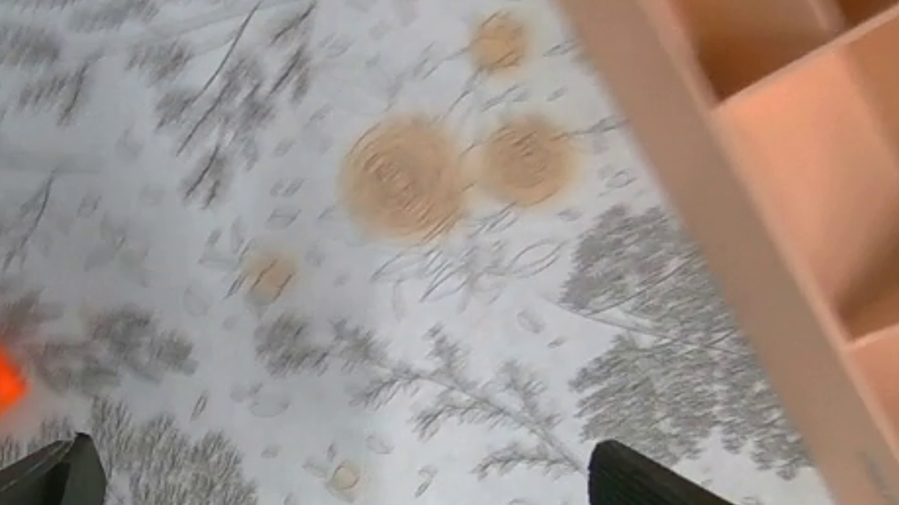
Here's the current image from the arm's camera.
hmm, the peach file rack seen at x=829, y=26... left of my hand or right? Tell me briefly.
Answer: Right, as far as I can tell.
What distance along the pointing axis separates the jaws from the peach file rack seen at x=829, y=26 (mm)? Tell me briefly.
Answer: I'd say 124 mm.
